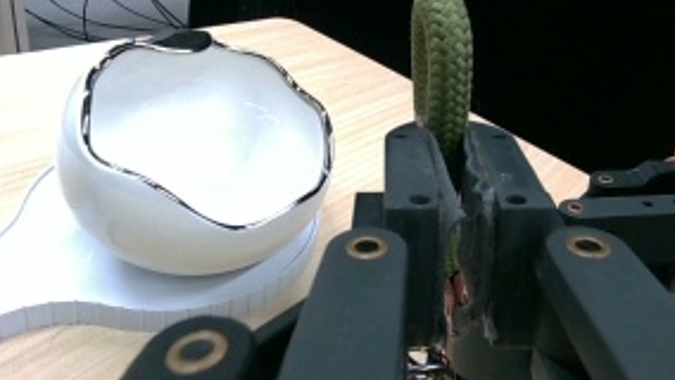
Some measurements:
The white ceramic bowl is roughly 12.4 centimetres across.
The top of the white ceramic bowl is 11.4 centimetres above the table.
